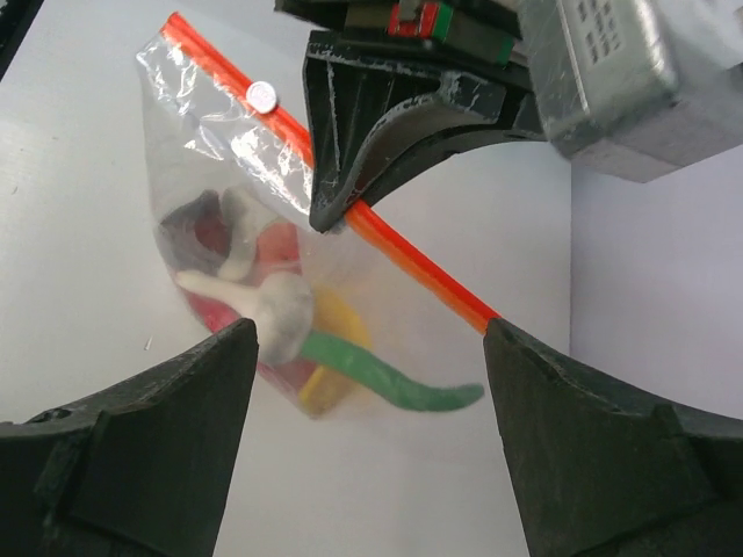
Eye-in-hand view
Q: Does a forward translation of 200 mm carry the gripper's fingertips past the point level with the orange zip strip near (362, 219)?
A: yes
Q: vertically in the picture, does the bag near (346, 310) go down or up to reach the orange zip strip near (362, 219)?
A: up
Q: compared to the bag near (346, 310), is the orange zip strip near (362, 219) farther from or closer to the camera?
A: closer
